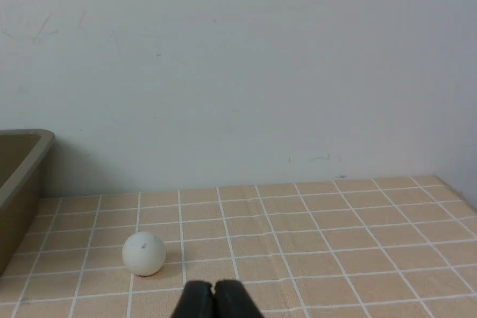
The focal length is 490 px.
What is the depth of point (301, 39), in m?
0.534
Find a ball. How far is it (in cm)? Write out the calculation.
Location: (142, 247)
Opposite edges: (122, 253), (165, 253)
Apparent span = 165 − 122 = 43 px
True span ≈ 3.8 cm
Distance from the camera = focal length × true span ÷ apparent span = 490 × 3.8 ÷ 43 = 43.3 cm
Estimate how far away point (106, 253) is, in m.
0.484
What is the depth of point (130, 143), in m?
0.582
